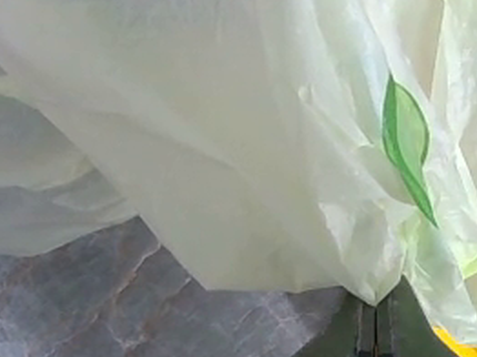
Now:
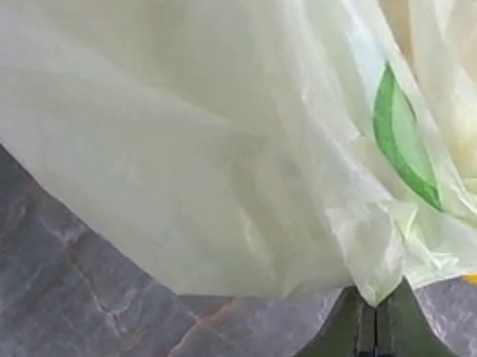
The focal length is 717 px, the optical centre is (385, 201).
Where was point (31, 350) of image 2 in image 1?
out of view
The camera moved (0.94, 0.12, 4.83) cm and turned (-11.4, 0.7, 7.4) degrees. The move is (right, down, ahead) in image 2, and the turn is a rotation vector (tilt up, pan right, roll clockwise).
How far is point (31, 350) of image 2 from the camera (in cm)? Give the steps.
In image 1: out of view, so can't triangulate
Estimated depth ≈ 27.2 cm
